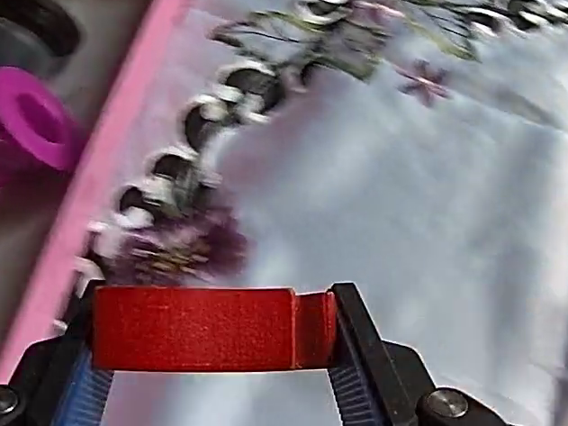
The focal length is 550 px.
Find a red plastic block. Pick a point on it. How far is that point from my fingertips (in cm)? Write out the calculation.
Where the fingertips would meet: at (224, 302), depth ~ 12.9 cm
Red plastic block: at (156, 330), depth ~ 9.6 cm
Ahead = object depth - fingertip depth = 9.6 - 12.9 = -3.3 cm
Right of the fingertips ~ -1.3 cm
Down from the fingertips ~ -0.4 cm
Total distance = sqrt(ahead**2 + right**2 + down**2) = sqrt((-3.3)**2 + (-1.3)**2 + (-0.4)**2) = 3.6 cm
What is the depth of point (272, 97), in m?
0.275
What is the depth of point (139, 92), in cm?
26.7
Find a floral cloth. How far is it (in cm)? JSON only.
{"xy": [401, 91], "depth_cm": 25.4}
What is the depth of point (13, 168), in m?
0.240
